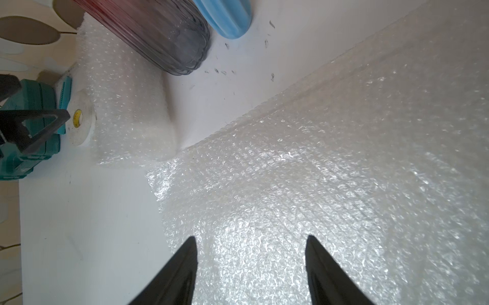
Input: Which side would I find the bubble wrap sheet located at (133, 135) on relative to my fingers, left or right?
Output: left
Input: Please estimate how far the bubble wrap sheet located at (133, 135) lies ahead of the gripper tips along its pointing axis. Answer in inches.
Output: 6.0 inches
